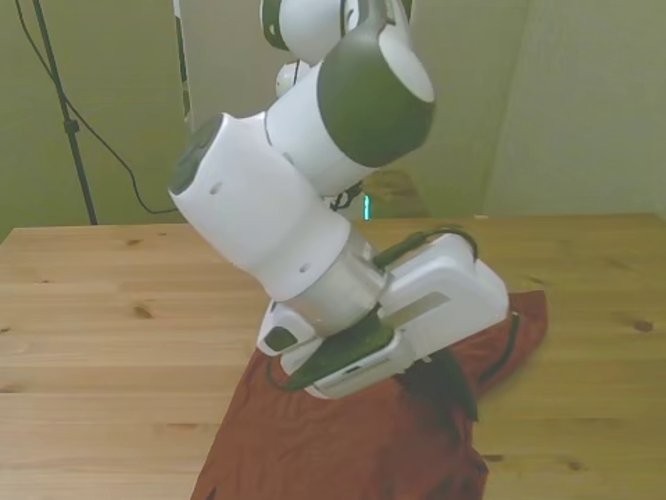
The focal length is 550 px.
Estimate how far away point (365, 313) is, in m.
0.416
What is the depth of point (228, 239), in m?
0.395
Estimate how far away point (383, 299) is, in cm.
42.8
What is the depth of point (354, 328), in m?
0.436
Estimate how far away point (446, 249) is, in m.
0.402
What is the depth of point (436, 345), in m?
0.444
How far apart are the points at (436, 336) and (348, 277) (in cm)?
9.5
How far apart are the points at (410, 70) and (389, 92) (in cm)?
2.7
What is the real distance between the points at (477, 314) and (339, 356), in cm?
12.3
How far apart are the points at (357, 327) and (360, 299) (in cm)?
3.3
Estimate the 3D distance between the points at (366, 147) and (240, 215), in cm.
10.9
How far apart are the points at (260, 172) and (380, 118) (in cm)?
9.4
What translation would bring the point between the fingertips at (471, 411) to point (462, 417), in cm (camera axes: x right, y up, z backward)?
-1.1, -0.3, 0.9
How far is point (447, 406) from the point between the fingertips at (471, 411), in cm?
3.1
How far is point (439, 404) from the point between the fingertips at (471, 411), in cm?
3.7
